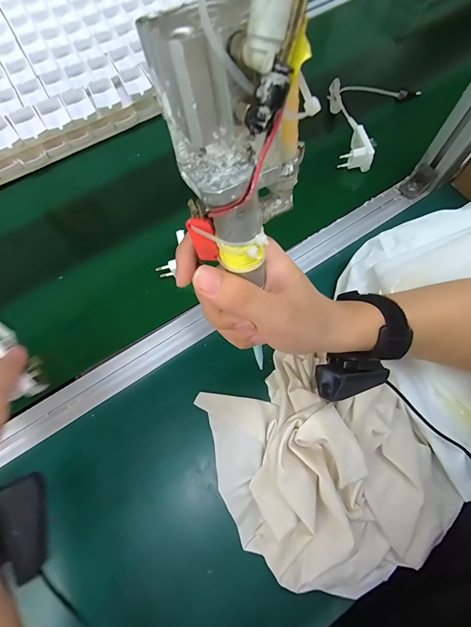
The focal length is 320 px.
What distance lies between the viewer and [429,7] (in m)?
0.747

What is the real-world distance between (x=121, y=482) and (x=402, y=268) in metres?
0.428

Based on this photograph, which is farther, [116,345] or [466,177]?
[116,345]

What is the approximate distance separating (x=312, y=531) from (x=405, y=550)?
0.317 ft

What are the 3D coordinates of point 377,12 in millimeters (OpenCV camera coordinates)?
(370, -786, 839)

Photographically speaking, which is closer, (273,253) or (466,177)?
(273,253)

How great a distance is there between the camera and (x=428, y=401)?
0.347 metres

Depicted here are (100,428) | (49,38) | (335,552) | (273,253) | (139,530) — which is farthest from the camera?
(49,38)

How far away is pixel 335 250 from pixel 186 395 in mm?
315

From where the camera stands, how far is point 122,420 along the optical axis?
1.502 feet

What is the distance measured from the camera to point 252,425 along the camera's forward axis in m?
0.352

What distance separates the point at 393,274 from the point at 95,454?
424 mm

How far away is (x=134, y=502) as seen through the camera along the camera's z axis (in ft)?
1.325

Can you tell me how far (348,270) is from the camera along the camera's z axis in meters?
0.404

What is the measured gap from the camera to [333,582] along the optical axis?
296mm

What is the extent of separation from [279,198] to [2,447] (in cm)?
38.5

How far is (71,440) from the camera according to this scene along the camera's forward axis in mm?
406

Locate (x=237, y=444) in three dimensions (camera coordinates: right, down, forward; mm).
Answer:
(2, 141, 346)

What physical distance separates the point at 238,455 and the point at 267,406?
6.0 centimetres

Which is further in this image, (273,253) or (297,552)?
(297,552)

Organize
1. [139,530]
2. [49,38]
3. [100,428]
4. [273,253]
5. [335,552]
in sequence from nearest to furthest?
[273,253], [335,552], [139,530], [100,428], [49,38]

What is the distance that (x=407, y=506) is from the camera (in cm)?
30.3

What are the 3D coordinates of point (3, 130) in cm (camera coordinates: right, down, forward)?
(-35.1, -27.6, 48.6)
